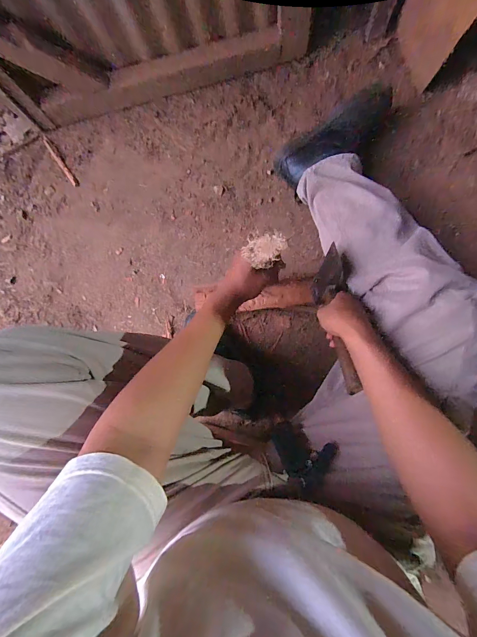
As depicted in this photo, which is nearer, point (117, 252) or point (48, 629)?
point (48, 629)

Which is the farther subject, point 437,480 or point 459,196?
point 459,196

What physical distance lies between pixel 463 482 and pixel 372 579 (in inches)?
6.56

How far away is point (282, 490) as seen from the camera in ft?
1.23

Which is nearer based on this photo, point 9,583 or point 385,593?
point 9,583

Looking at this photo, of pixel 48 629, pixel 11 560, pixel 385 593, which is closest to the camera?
pixel 48 629

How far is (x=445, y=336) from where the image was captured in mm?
426

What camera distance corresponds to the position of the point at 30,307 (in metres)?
0.83

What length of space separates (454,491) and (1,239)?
1125mm

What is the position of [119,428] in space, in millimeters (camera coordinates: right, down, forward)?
(-119, 110, 301)

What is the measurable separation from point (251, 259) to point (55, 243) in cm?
66.2

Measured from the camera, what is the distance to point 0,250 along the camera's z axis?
0.85 metres

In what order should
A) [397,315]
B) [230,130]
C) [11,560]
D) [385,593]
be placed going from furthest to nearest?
[230,130], [397,315], [385,593], [11,560]

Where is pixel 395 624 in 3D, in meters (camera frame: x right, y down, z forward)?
(0.103, 0.201, 0.197)

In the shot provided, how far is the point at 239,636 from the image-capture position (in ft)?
0.61

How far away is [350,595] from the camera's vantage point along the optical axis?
8.48 inches

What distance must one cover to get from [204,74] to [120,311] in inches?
26.76

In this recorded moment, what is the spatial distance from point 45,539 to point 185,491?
0.19 m

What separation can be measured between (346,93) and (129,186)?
610mm

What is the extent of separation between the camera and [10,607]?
0.15m

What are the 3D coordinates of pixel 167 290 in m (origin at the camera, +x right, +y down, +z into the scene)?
(-0.182, -0.072, 0.768)

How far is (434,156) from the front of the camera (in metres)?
0.73

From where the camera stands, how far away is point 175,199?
803 mm
